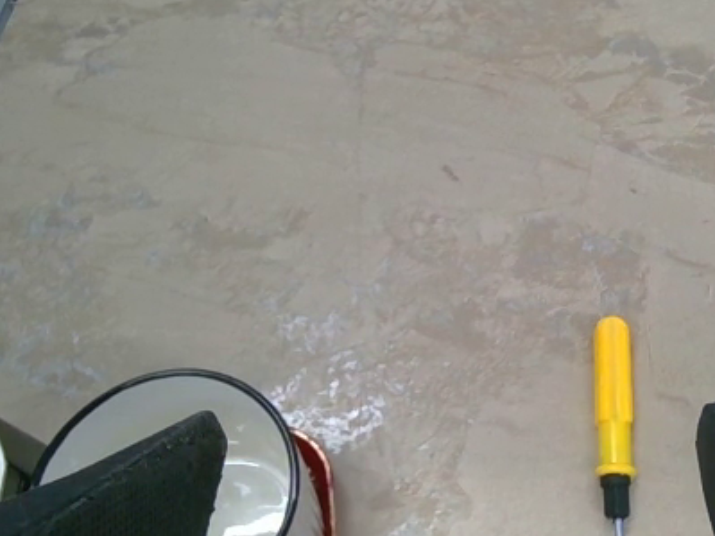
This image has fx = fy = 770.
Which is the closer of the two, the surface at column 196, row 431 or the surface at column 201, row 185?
the surface at column 196, row 431
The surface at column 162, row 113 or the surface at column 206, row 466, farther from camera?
the surface at column 162, row 113
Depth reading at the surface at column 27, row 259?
443mm
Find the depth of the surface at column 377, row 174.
444mm
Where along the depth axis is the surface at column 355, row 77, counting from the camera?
478mm
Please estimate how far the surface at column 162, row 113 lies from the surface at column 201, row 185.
58mm
